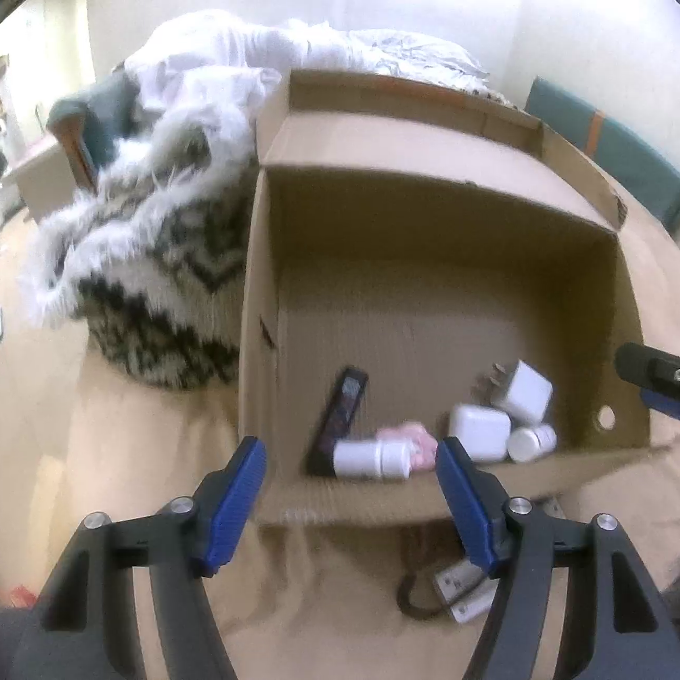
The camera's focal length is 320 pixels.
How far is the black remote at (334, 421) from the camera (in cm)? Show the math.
Physical size ≈ 2.3 cm
Endpoints: (320, 417), (350, 427)
Apparent size = sqrt((350 - 320)^2 + (427 - 417)^2) = 32 px
Depth = focal length * physical size / apparent size = 320 * 2.3 / 32 = 23.0 cm
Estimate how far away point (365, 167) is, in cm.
16.3
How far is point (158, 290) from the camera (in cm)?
20.2
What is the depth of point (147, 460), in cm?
20.6
